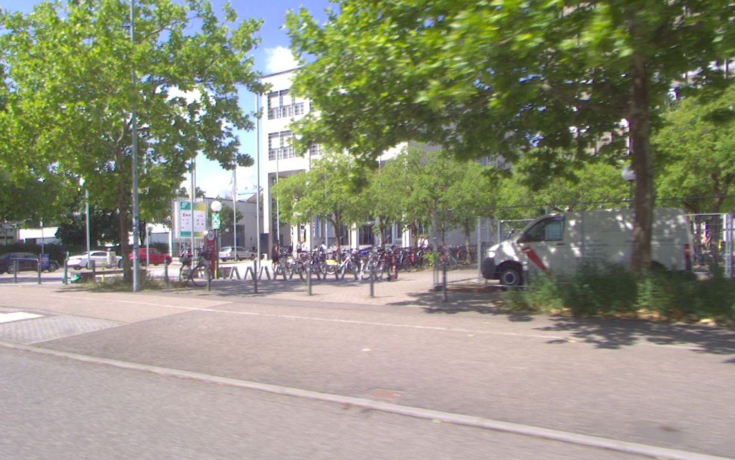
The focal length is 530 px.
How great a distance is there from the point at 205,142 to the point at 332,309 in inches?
372

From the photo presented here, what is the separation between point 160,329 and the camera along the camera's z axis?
26.8ft

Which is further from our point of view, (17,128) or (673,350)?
(17,128)

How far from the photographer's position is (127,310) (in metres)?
10.1

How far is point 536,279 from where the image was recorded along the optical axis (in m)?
10.7

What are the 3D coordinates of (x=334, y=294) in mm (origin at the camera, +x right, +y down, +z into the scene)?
(-795, 1466, 12319)

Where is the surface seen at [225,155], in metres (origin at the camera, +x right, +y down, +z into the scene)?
(-4.75, -2.38, 17.35)

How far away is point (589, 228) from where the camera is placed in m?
12.9

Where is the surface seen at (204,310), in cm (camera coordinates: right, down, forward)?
(-323, 153, 1011)

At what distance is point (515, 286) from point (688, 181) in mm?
10267

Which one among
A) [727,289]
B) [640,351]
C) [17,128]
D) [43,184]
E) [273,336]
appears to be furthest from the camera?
[43,184]

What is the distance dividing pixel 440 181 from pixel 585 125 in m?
15.2

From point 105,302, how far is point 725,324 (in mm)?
11523

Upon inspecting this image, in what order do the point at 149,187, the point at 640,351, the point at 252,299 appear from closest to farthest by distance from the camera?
the point at 640,351 → the point at 252,299 → the point at 149,187

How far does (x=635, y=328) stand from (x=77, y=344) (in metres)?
8.09

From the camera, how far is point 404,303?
10.7m

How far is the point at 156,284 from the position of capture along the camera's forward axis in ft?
50.7

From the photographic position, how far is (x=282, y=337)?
7466 millimetres

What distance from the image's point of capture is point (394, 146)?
427 inches

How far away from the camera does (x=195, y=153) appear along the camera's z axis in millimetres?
19427

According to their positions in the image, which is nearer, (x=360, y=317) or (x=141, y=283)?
(x=360, y=317)

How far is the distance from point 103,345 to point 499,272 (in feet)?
31.4

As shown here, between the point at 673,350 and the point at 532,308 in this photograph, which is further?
the point at 532,308
